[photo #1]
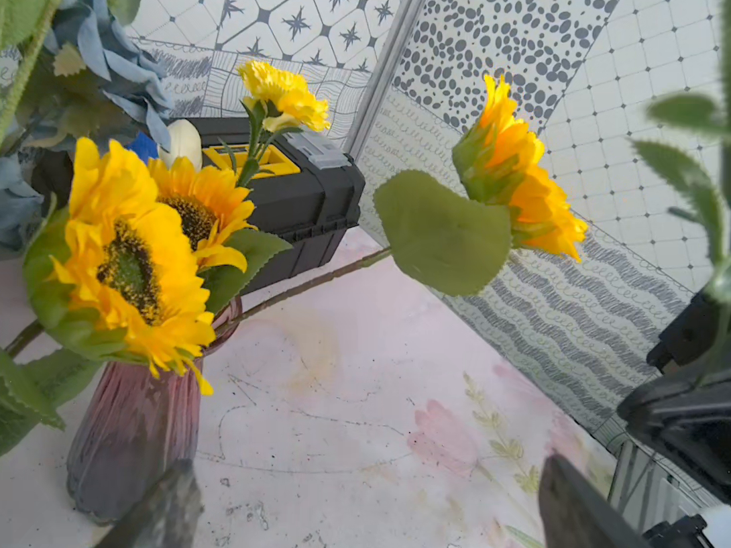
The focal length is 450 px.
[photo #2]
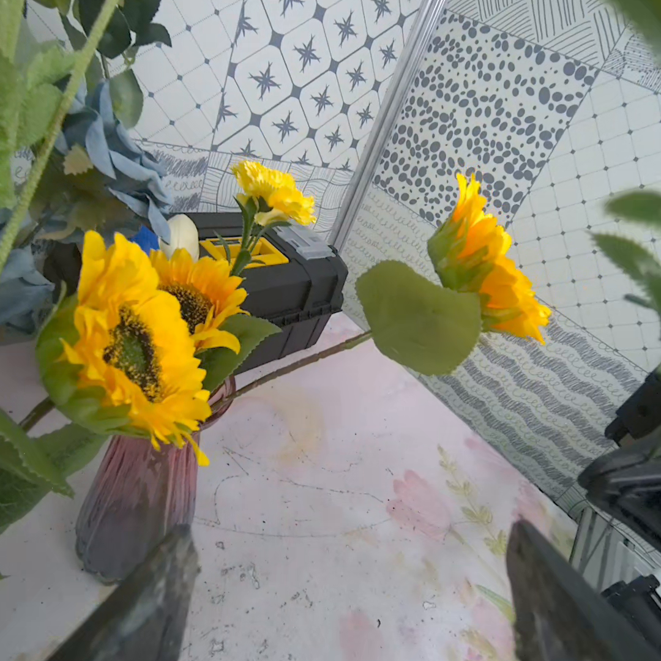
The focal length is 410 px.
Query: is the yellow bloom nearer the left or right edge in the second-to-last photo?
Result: left
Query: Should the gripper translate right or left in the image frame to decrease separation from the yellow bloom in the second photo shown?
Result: left
